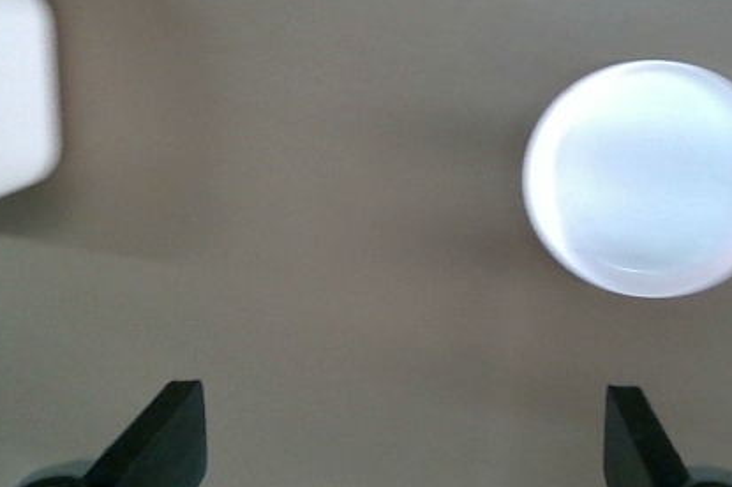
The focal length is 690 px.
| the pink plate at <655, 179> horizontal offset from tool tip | Right by 0.17 m. |
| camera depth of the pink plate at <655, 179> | 0.53 m. |
